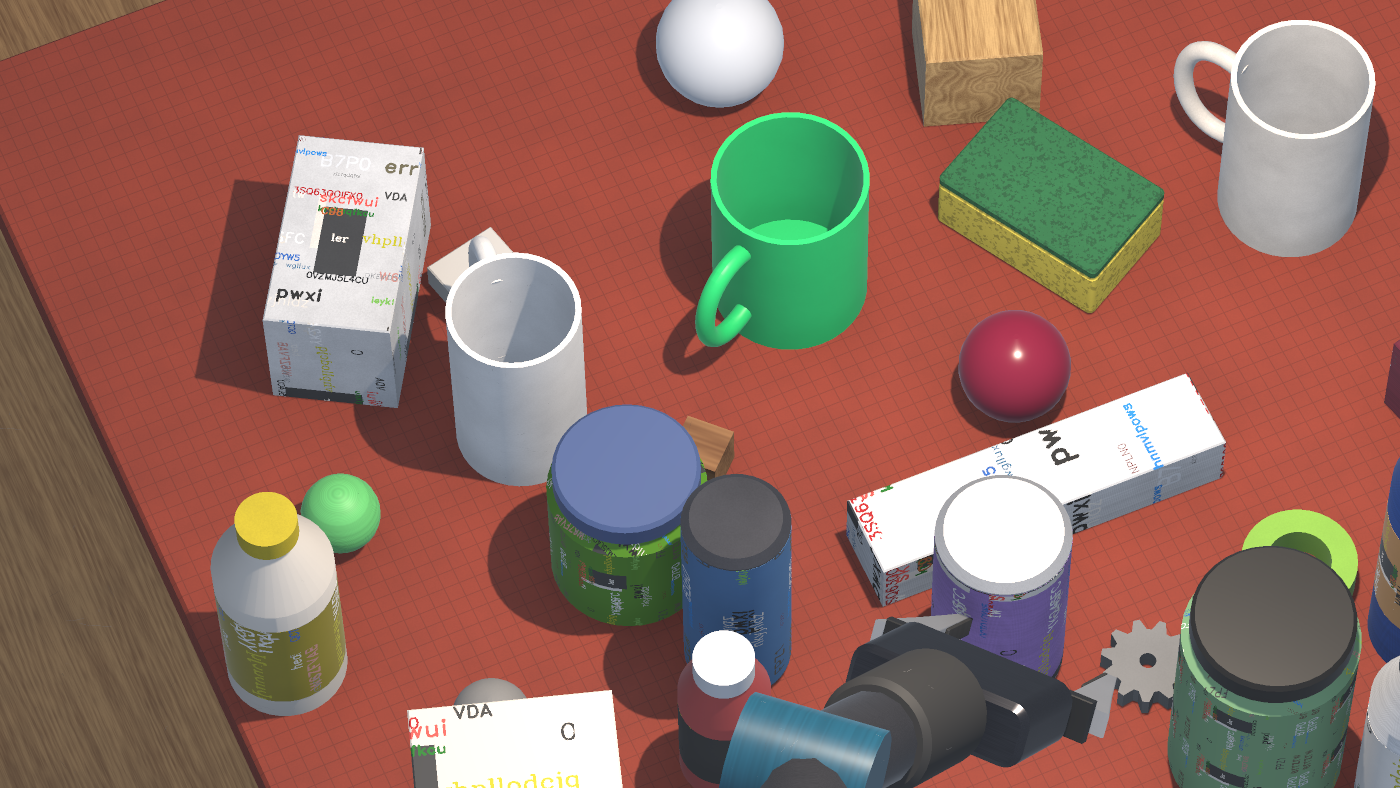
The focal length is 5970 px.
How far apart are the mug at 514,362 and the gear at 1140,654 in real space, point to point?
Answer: About 0.35 m
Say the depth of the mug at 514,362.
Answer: About 3.03 m
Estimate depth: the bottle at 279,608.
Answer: About 2.86 m
